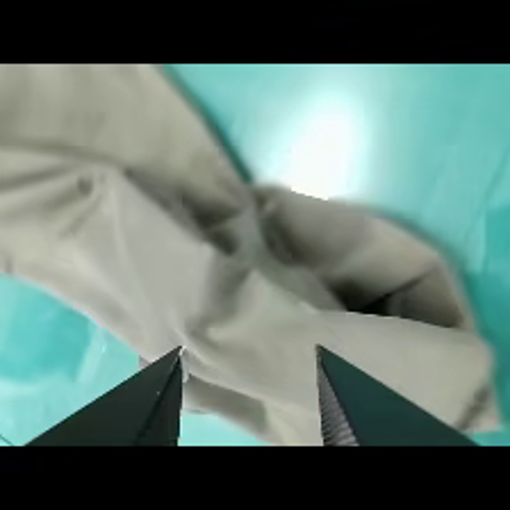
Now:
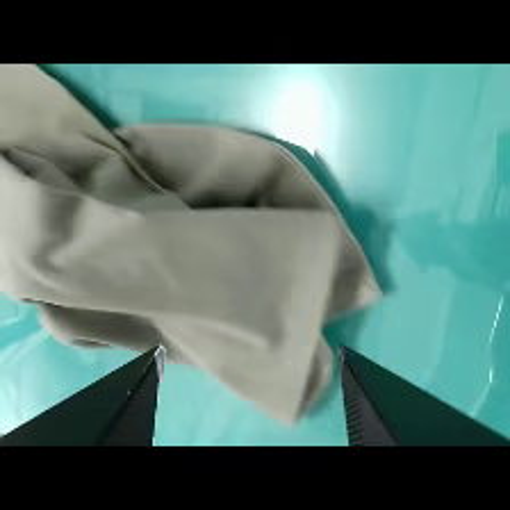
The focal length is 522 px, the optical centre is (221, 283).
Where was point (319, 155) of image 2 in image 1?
[474, 271]
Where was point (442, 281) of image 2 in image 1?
out of view
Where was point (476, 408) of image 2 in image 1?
out of view
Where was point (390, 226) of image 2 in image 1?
out of view
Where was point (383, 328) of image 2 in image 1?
out of view
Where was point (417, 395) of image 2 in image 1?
on the gripper
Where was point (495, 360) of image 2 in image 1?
out of view
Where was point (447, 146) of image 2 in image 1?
out of view
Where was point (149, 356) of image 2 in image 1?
on the gripper
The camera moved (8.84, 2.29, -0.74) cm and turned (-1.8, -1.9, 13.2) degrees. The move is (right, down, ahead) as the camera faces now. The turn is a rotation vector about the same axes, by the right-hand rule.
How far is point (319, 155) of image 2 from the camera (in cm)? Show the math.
In image 1: (474, 271)
Lens distortion: small
Corrected for the turn = (474, 271) rotated by (1.8, 1.9, -13.2) degrees = (485, 194)
Disparity in x = 485 - 319 = 166 px
Pixels from centre = 485 - 221 = 264 px
Depth = (focal length × move right - pixels from centre × move ahead) / disparity = (522 × 8.84 - 264 × (-0.74)) / 166 = (4614.48 - (-195.36)) / 166 = 4809.84 / 166 = 29.0 cm
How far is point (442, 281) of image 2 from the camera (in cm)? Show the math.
In image 1: out of view, so can't triangulate
Estimated depth ≈ 28.0 cm
